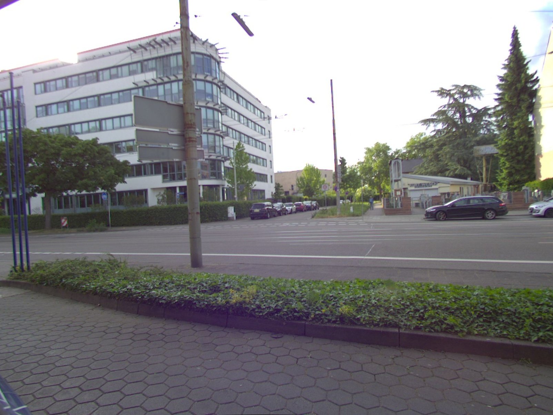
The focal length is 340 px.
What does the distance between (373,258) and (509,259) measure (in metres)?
3.32

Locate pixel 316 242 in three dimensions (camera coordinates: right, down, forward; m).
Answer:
(1.66, 1.40, 14.41)

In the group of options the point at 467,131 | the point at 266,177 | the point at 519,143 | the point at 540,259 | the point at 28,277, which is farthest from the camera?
the point at 467,131

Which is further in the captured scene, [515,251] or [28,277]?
[515,251]

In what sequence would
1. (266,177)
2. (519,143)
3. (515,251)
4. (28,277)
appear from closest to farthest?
1. (28,277)
2. (515,251)
3. (519,143)
4. (266,177)

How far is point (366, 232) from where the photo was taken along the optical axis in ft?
56.8

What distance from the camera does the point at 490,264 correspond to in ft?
28.6

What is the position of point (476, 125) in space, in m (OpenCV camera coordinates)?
(41.02, -16.47, 72.39)

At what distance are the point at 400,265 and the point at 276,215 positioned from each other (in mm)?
28164

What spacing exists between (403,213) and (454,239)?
16127 mm

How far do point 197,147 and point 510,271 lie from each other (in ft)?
25.9

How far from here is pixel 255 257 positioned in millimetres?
11321

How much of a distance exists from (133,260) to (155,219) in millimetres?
21185

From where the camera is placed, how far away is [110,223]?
3397 cm

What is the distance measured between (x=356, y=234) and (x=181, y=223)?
20.1 meters

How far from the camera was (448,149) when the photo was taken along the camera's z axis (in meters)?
69.8

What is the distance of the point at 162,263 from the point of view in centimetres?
1071

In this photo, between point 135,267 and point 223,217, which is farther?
point 223,217

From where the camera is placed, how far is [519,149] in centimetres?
3878

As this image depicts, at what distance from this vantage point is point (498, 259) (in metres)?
9.06

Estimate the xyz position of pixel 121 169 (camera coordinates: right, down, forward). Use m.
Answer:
(-14.82, -3.51, 32.51)

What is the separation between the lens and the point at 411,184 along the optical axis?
43.4 m

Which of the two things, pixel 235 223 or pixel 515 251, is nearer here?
pixel 515 251
